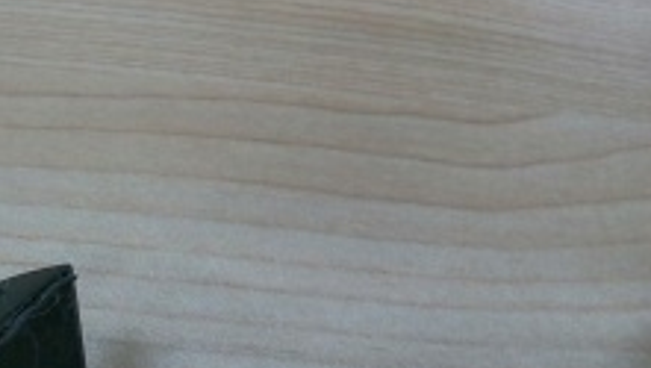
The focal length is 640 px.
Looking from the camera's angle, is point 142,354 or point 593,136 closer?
point 142,354

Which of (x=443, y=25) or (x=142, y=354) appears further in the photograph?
(x=443, y=25)

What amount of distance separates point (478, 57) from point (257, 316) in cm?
6.7

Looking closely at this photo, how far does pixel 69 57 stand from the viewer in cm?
13.1

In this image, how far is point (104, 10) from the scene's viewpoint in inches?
5.40

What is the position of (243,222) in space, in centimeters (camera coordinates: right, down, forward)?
(-1.4, 0.7, 11.0)

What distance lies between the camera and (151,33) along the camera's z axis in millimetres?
134

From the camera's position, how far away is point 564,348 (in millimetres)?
97

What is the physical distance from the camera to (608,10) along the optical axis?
0.135 metres

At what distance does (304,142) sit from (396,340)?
4.0 cm

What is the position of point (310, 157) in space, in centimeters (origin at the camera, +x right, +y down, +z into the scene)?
(-0.3, -0.5, 11.6)

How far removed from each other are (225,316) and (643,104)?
0.284 ft

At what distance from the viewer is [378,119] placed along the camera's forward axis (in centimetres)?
12.1

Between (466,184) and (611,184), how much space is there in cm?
2.6

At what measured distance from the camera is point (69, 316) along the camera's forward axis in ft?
0.256

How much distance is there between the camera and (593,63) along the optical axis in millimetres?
127

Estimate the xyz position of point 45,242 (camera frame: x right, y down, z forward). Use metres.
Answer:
(-0.047, 0.010, 0.108)

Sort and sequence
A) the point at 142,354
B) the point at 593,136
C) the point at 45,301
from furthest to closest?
the point at 593,136 → the point at 142,354 → the point at 45,301

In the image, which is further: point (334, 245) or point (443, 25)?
point (443, 25)

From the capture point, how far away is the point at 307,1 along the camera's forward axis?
5.41 inches

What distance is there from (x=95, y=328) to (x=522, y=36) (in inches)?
3.83

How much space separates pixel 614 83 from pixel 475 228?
4.3 centimetres

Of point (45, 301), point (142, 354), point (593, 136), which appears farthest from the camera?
point (593, 136)
